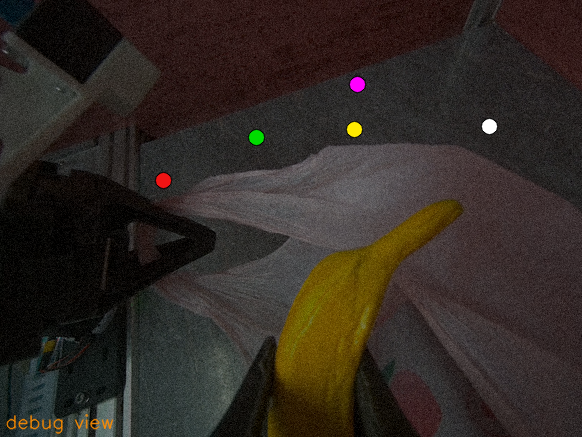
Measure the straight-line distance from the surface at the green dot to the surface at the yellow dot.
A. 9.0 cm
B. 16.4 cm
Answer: B. 16.4 cm
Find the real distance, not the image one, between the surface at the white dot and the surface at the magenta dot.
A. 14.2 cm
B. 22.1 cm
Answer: B. 22.1 cm
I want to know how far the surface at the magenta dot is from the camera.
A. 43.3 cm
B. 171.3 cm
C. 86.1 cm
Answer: A. 43.3 cm
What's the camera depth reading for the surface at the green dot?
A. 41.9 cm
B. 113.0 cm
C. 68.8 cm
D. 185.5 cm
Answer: A. 41.9 cm
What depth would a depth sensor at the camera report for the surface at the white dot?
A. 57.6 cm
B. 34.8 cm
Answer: B. 34.8 cm
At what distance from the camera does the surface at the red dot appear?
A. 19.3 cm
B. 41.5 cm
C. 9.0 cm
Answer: B. 41.5 cm
